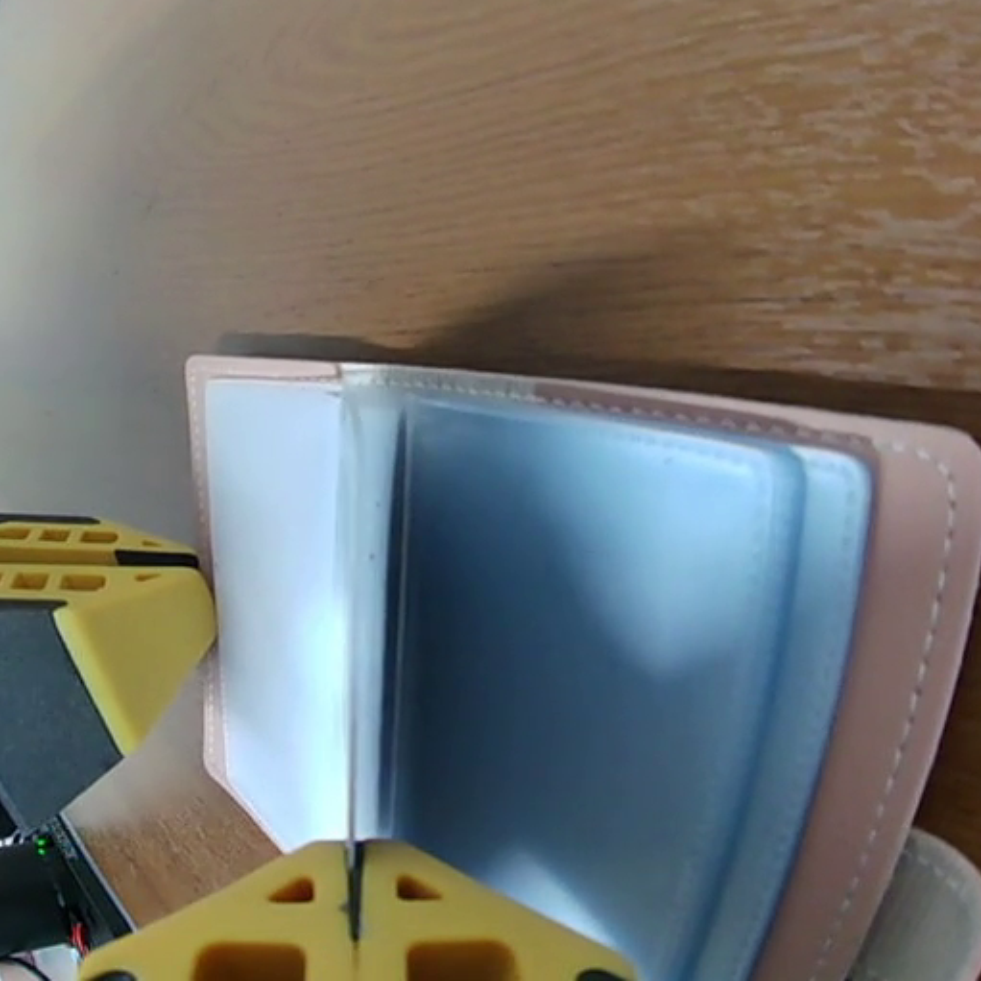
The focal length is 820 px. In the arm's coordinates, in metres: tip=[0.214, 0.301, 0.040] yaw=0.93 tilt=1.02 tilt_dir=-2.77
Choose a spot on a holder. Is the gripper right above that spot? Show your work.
Holder: at (912, 584)
Spot straight below the gripper: (509, 807)
Gap right in the image ~ 0.049 m
Gap up in the image ~ 0.036 m
Image right, in the arm's axes = (cos(yaw), sin(yaw)) = (cos(0.93), sin(0.93)) = (0.598, 0.802)
Image up, in the arm's axes = (-sin(yaw), cos(yaw)) = (-0.802, 0.598)
Move = gap right * image right + gap up * image up = 0.049 * (0.598, 0.802) + 0.036 * (-0.802, 0.598) = (0.000, 0.061) m
New position = tip + move = (0.214, 0.301) + (0.000, 0.061) = (0.214, 0.362) m
Length of the move = sqrt(0.000**2 + 0.061**2) = 0.061 m
Lined up (within 0.02 m)? 0.061 >= 0.02, so no
